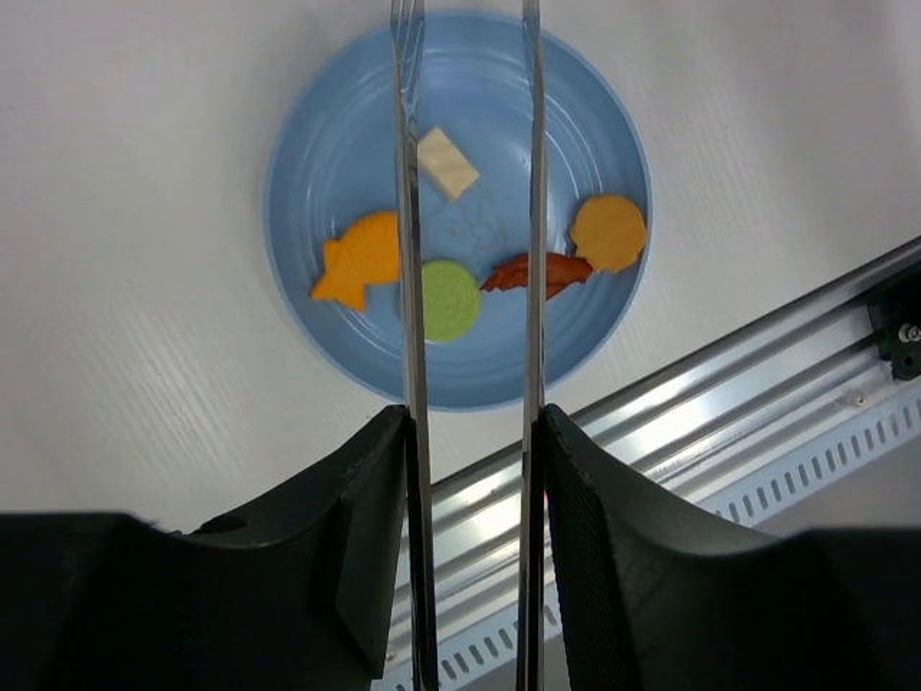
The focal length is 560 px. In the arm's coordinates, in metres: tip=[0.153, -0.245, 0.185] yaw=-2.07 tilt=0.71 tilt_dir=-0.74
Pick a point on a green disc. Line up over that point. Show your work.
Green disc: at (449, 287)
Spot straight below the gripper: (417, 328)
Error right in the picture: about 0.018 m
Error up in the picture: about 0.023 m
Picture right, in the arm's axes = (cos(yaw), sin(yaw)) = (cos(-2.07), sin(-2.07)) = (-0.479, -0.878)
Picture up, in the arm's axes = (-sin(yaw), cos(yaw)) = (0.878, -0.479)
Move = error right * picture right + error up * picture up = 0.018 * (-0.479, -0.878) + 0.023 * (0.878, -0.479) = (0.012, -0.027) m
New position = tip + move = (0.153, -0.245) + (0.012, -0.027) = (0.165, -0.272) m
Length of the move = sqrt(0.012^2 + (-0.027)^2) = 0.030 m
Lined up before the move (within 0.02 m)? 0.030 >= 0.02, so no
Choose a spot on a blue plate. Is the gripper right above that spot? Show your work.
Blue plate: at (331, 172)
Spot straight below the gripper: (417, 328)
Error right in the picture: about -0.042 m
Error up in the picture: about 0.083 m
Picture right, in the arm's axes = (cos(yaw), sin(yaw)) = (cos(-2.07), sin(-2.07)) = (-0.479, -0.878)
Picture up, in the arm's axes = (-sin(yaw), cos(yaw)) = (0.878, -0.479)
Move = error right * picture right + error up * picture up = -0.042 * (-0.479, -0.878) + 0.083 * (0.878, -0.479) = (0.093, -0.003) m
New position = tip + move = (0.153, -0.245) + (0.093, -0.003) = (0.246, -0.248) m
Length of the move = sqrt(0.093^2 + (-0.003)^2) = 0.093 m
Lined up (within 0.02 m)? 0.093 >= 0.02, so no
